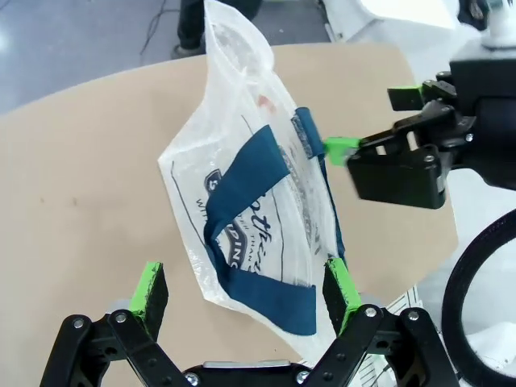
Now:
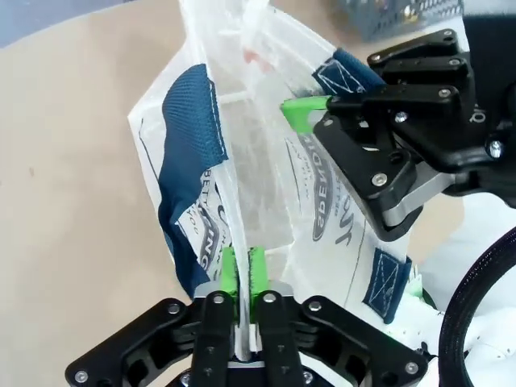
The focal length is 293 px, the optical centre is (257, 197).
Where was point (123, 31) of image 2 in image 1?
[148, 88]
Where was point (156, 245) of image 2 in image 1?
[177, 265]
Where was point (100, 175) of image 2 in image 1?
[131, 206]
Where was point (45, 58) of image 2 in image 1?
[83, 107]
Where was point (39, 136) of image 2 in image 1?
[78, 172]
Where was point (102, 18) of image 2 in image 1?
[130, 76]
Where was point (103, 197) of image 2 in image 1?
[133, 224]
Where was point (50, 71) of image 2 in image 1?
[87, 118]
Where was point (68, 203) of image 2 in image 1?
[103, 228]
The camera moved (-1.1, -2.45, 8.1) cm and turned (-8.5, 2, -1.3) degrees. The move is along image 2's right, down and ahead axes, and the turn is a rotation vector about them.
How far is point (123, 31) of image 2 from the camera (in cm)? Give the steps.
Match in image 1: (148, 88)
Lens distortion: too large to triangulate
Depth ~ 31.7 cm
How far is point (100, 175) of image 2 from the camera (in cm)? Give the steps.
Match in image 1: (131, 206)
Lens distortion: too large to triangulate
Depth ~ 32.9 cm
